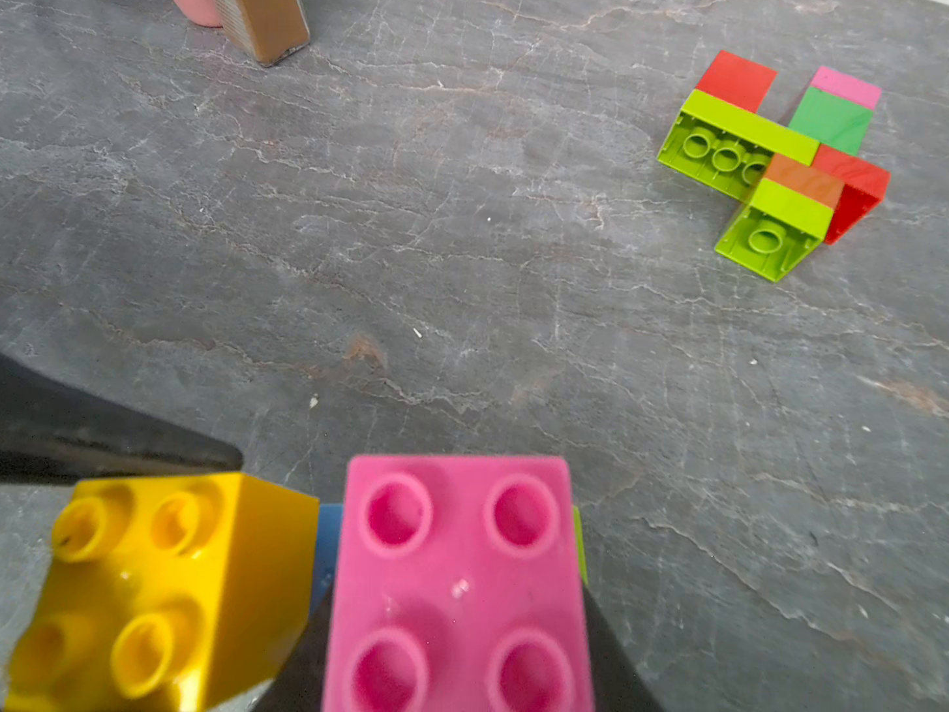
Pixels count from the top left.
- gap between jaw tips and the pink brick at (x=459, y=628)? [cm] Number only.
= 4.6
- Give the distance from the end effector fingertips to the yellow brick at (x=172, y=612). [cm] Number only.
= 5.3
